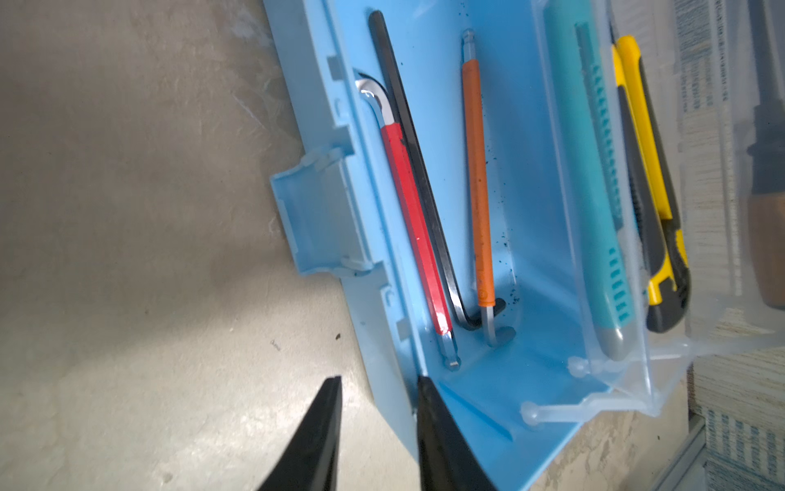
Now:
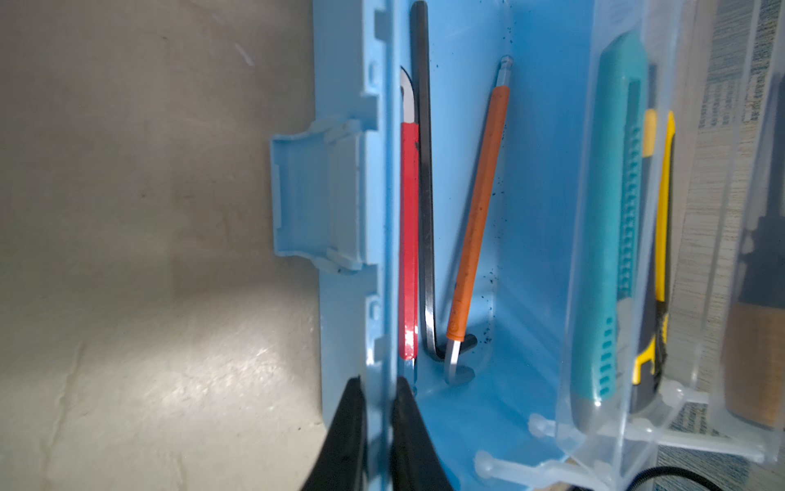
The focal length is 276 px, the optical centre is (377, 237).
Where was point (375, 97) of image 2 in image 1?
moved
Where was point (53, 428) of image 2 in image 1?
out of view
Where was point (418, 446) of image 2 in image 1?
on the gripper
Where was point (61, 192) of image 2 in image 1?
out of view
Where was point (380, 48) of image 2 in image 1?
moved
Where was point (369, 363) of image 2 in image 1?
moved
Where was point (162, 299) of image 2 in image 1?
out of view
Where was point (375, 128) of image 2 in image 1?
moved
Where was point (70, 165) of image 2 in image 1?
out of view
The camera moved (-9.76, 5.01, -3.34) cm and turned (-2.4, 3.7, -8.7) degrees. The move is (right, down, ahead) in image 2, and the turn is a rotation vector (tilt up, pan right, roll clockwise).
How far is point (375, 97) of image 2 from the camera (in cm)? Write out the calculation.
Match in image 1: it moved, so can't triangulate
Depth by eye ≈ 7.4 cm
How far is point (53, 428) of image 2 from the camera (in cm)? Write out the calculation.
Match in image 1: out of view, so can't triangulate
Depth by eye ≈ 10.0 cm
